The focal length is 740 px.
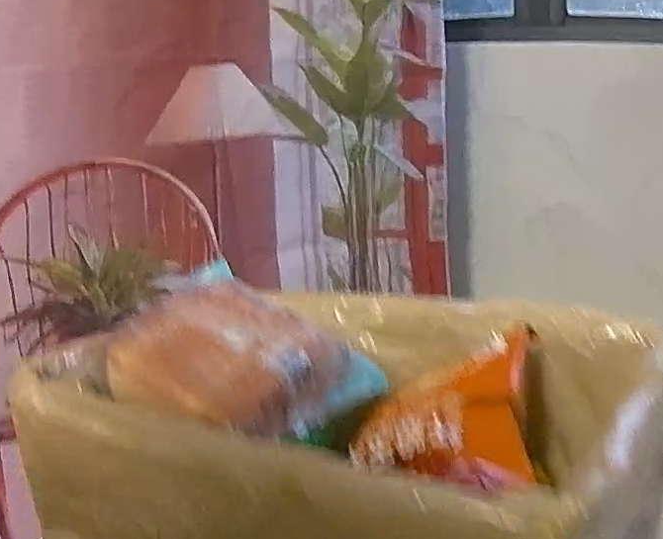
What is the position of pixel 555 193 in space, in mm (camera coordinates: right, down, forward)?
(465, -171, 1513)

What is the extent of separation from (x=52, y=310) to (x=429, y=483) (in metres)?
0.900

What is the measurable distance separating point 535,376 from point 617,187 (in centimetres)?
119.6

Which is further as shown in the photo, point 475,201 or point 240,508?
point 475,201

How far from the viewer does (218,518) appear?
262 millimetres

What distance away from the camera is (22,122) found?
3.108 feet

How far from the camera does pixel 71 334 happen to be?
1.024 metres

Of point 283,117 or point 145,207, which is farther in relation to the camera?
point 283,117

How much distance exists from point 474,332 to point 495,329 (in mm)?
13

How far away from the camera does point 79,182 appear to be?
1010 mm

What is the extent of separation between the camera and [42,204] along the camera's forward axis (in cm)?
97.9

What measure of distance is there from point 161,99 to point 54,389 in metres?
0.821

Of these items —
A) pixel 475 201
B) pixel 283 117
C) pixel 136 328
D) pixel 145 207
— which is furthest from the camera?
pixel 475 201

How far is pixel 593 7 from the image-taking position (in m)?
1.537

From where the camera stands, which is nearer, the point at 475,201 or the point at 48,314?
the point at 48,314

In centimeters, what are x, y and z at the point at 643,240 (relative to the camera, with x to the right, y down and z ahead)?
(64.1, -7.6, 144.4)

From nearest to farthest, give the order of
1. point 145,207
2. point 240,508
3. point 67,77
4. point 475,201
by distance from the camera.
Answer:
point 240,508 → point 67,77 → point 145,207 → point 475,201

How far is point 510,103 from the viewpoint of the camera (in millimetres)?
1524

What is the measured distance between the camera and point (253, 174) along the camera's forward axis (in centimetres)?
118.0

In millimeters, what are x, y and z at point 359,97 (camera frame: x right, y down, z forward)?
(41, -305, 1282)

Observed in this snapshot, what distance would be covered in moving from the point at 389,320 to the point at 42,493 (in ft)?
0.728

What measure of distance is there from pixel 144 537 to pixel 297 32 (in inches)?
40.38

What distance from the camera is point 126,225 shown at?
106.2 centimetres
